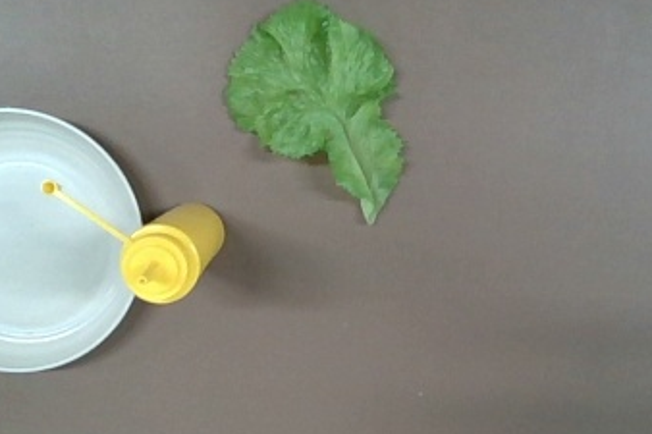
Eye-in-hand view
**Question:** need width of the lettuce leaf near x=315, y=101
(1) 14.6cm (2) 48.3cm (3) 26.6cm
**Answer:** 1

**Question:** Give the depth of the lettuce leaf near x=315, y=101 relative to the camera.
(1) 116.0cm (2) 55.3cm
**Answer:** 2

